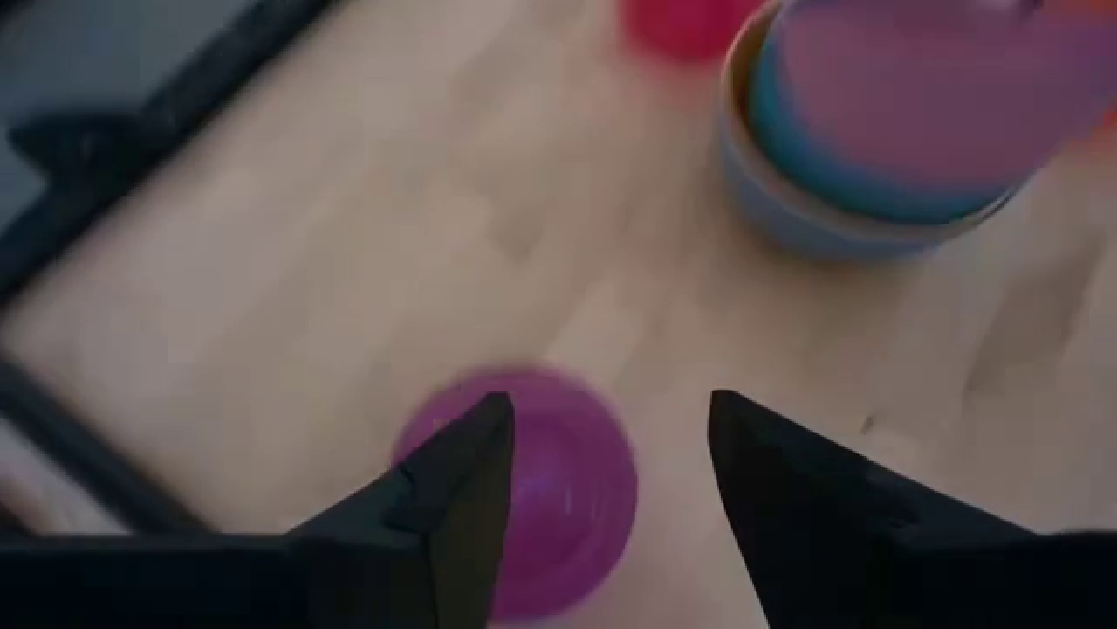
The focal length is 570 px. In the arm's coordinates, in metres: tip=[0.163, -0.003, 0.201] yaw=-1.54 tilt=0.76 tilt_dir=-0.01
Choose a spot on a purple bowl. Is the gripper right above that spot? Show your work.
Purple bowl: pixel (545, 481)
Where the gripper would land: (568, 513)
Error right in the picture ≈ -0.012 m
Error up in the picture ≈ 0.017 m
Picture right, in the arm's axes = (cos(yaw), sin(yaw)) = (cos(-1.54), sin(-1.54)) = (0.031, -1.000)
Picture up, in the arm's axes = (-sin(yaw), cos(yaw)) = (1.000, 0.031)
Move = error right × picture right + error up × picture up = -0.012 × (0.031, -1.000) + 0.017 × (1.000, 0.031) = (0.017, 0.013) m
New position = tip + move = (0.163, -0.003) + (0.017, 0.013) = (0.180, 0.010) m
Distance to move = √(0.017² + 0.013²) = 0.021 m
Lined up (within 0.02 m)? 0.021 ≥ 0.02, so no
